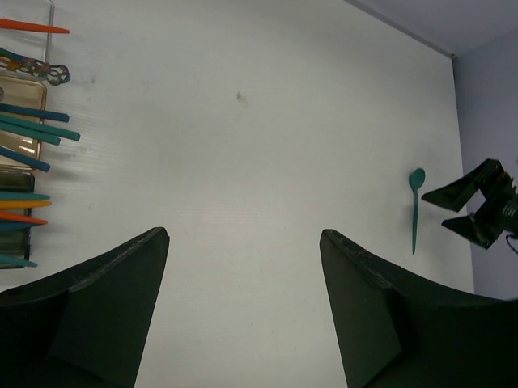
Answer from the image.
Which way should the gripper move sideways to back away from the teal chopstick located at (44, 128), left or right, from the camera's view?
right
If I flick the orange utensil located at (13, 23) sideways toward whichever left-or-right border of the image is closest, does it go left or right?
left
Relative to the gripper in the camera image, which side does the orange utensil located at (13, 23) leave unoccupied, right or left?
right
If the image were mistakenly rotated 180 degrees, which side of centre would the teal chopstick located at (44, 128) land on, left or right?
right
